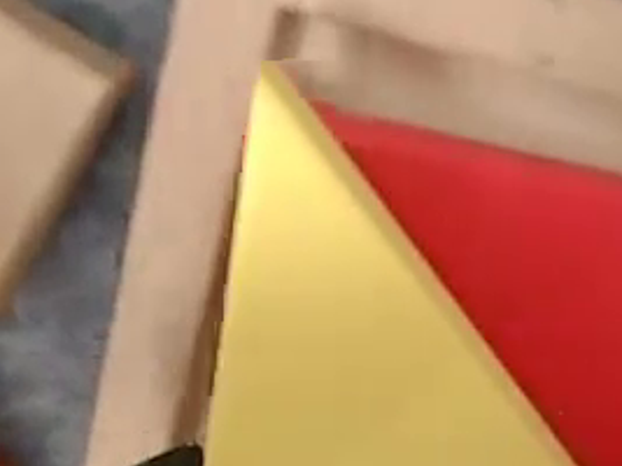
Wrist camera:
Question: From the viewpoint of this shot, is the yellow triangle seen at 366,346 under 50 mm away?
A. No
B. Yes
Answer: A.

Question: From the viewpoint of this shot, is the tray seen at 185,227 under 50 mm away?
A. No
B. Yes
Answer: A.

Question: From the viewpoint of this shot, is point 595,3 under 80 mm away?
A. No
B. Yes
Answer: A.

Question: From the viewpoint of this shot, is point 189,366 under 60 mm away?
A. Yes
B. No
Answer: B.

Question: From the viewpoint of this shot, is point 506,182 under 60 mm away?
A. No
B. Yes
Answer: A.

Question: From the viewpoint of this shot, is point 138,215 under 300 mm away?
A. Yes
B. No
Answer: A.

